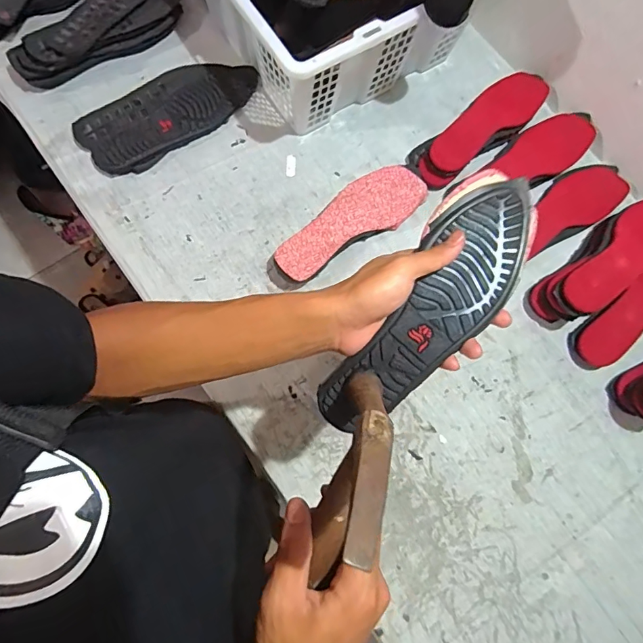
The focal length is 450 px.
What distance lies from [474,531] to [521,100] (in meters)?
0.615

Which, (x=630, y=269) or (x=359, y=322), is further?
(x=630, y=269)

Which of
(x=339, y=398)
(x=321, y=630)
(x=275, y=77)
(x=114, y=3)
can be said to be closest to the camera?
(x=321, y=630)

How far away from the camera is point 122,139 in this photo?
2.086ft

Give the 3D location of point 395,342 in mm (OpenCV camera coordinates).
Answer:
(59, 16, 361)

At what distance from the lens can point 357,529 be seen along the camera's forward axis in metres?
0.213

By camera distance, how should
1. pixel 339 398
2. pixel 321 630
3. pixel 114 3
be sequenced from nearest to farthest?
pixel 321 630
pixel 339 398
pixel 114 3

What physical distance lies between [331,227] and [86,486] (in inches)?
18.34

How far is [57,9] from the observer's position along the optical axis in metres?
0.683

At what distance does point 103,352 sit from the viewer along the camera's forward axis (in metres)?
0.344

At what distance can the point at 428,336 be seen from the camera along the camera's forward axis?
0.359 m

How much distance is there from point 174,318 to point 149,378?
52 millimetres

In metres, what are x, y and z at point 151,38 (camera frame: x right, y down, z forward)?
(-0.259, -0.433, 0.694)

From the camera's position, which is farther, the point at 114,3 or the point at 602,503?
the point at 114,3

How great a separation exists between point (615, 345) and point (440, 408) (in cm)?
25.0

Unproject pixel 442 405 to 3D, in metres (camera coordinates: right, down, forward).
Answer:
(0.159, 0.110, 0.597)

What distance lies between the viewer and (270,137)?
26.78 inches

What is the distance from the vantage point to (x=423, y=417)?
23.28 inches

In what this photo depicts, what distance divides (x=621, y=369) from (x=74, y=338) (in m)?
0.661

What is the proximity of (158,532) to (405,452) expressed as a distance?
37.4 cm

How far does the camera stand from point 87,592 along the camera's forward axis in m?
0.198

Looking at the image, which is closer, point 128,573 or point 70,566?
point 70,566

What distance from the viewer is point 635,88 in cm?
60.5
